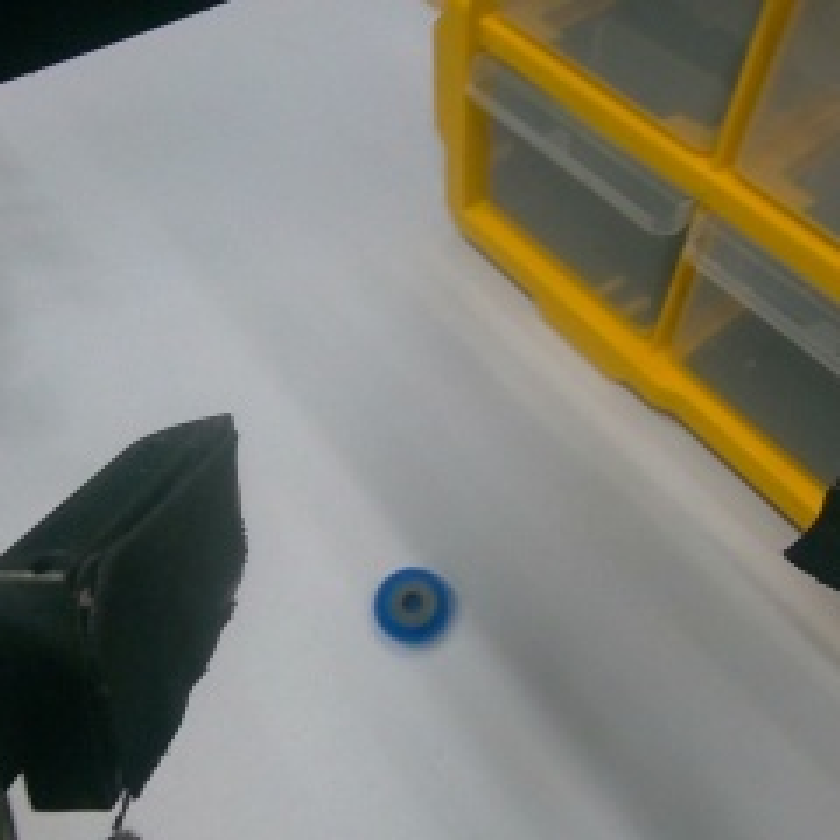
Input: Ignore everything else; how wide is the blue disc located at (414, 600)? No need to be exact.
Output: 3 cm.
